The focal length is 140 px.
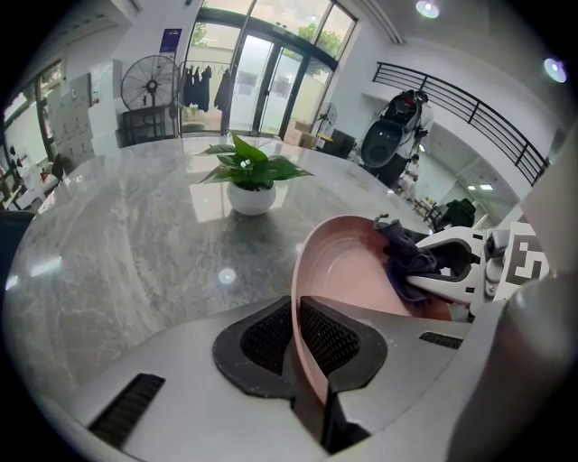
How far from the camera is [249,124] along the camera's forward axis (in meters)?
2.806

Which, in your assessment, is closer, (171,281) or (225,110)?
(171,281)

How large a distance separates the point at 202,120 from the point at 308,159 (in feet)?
11.371

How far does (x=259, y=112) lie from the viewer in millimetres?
2669

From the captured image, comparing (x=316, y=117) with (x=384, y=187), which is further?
(x=316, y=117)

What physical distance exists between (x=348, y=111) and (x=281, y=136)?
7.741 feet

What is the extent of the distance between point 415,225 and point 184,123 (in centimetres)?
393.6

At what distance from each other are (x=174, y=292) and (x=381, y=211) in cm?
43.2

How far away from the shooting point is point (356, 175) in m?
0.501

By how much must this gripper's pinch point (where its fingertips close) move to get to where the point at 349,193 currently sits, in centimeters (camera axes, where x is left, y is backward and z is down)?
(-13.5, -22.9, -14.8)

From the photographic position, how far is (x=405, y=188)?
3.931 feet

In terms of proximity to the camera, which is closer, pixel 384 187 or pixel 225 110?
pixel 384 187

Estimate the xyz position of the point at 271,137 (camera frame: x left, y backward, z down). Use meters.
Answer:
(0.640, -3.333, -2.548)

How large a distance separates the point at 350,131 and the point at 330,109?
1566mm

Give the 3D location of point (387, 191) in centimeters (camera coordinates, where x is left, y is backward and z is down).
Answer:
(-41.0, -52.3, -16.7)

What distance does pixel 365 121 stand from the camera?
3927 millimetres

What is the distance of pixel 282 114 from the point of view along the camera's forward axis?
2.955m

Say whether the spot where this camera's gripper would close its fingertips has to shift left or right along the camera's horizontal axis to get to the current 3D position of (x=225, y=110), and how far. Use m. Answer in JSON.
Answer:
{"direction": "left", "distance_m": 1.527}

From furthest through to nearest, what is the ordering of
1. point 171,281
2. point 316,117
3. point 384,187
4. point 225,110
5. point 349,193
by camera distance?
point 316,117 → point 225,110 → point 384,187 → point 349,193 → point 171,281

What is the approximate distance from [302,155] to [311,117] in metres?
4.179

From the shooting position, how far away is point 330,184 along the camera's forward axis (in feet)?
1.113

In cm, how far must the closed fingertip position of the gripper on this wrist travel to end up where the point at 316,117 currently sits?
467.6

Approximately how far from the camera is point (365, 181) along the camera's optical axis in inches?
18.97

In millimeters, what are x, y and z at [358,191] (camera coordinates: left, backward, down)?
(-192, -379, -113)

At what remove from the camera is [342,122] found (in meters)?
3.612

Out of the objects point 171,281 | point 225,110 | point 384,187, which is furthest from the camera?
point 225,110
